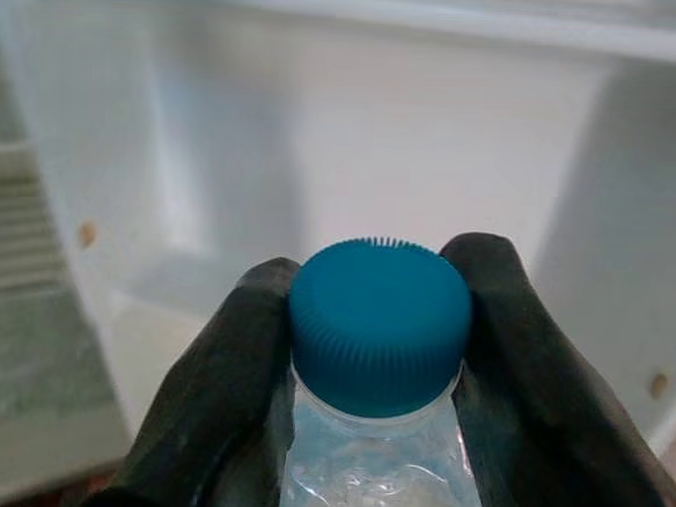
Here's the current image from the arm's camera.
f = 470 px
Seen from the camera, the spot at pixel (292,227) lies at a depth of 328 millimetres.
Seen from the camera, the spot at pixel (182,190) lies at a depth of 339 millimetres.
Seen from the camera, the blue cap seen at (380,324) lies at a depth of 70 millimetres.
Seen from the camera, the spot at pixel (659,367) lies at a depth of 230 millimetres.
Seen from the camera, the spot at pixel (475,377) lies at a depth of 73 millimetres.
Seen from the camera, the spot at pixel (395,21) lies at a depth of 198 millimetres.
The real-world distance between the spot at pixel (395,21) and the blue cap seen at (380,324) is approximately 170 millimetres.
